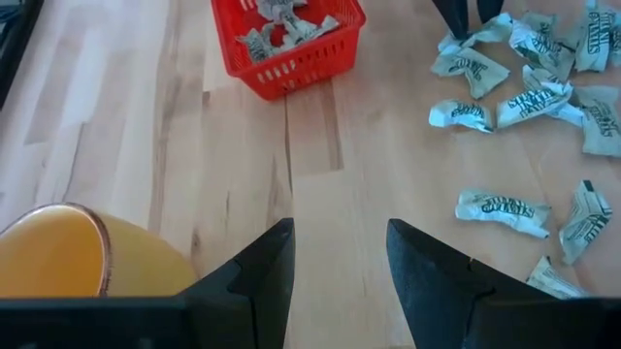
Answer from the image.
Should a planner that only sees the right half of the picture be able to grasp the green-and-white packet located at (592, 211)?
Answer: Yes
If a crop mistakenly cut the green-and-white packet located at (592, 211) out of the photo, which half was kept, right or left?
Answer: Left
